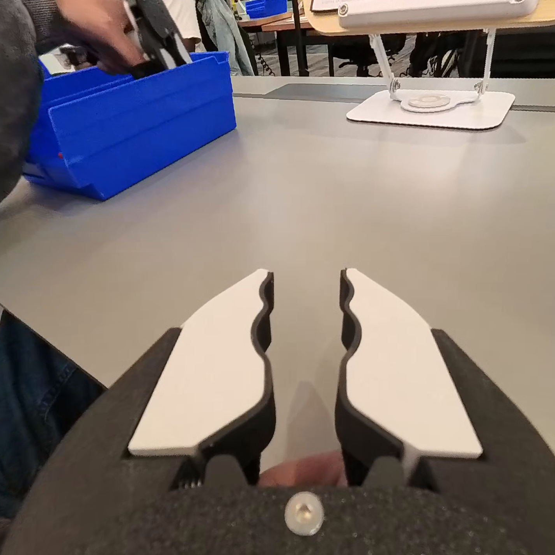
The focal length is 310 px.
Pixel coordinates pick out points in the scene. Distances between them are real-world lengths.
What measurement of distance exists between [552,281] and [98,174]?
458 millimetres

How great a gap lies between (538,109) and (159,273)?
21.43 inches

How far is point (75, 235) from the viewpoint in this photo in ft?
1.18

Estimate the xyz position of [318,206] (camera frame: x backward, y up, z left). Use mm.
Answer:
(-323, 71, -44)

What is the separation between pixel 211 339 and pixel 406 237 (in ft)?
0.73

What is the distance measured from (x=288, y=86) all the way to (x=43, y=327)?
2.290 feet

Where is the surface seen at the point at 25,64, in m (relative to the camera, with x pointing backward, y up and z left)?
(-0.354, 0.209, 0.246)

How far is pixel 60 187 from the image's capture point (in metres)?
0.45

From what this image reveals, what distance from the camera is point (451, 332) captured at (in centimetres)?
18.4

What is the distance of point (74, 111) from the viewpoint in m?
0.36

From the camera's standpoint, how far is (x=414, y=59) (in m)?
2.15

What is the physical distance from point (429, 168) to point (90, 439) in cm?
38.4

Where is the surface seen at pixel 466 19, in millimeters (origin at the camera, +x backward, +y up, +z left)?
(-339, 278, -207)

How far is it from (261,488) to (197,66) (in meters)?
0.53

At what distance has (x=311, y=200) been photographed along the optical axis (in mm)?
336

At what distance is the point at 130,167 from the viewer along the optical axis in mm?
427

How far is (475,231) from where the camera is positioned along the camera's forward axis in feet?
0.82

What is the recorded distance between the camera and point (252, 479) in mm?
143
